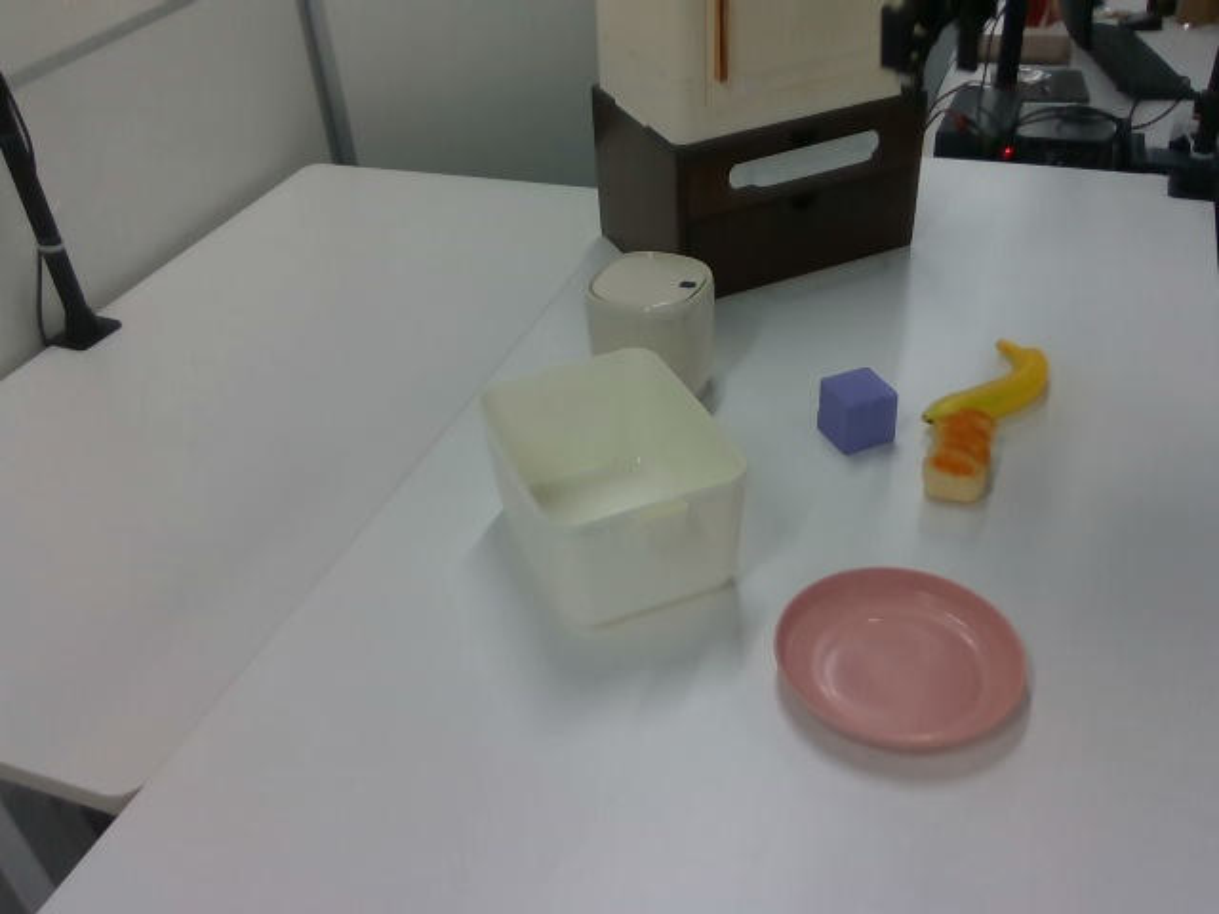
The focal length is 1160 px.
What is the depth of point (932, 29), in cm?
105.9
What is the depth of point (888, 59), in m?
1.073
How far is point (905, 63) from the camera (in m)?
1.060
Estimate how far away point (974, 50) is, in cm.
112.4
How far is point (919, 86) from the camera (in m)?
1.091
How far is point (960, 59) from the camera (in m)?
1.142
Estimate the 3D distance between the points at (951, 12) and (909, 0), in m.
0.053
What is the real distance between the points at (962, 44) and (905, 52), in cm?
11.3
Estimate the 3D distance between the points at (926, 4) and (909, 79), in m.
0.067
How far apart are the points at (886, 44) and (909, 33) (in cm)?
2.4
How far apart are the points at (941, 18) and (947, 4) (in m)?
0.012
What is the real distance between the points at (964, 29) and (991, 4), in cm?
3.1
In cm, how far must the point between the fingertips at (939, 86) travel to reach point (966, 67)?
3.9
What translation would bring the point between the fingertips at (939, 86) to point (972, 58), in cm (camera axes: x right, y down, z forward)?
3.2, -2.8, 0.1
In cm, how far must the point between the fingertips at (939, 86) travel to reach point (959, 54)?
4.2
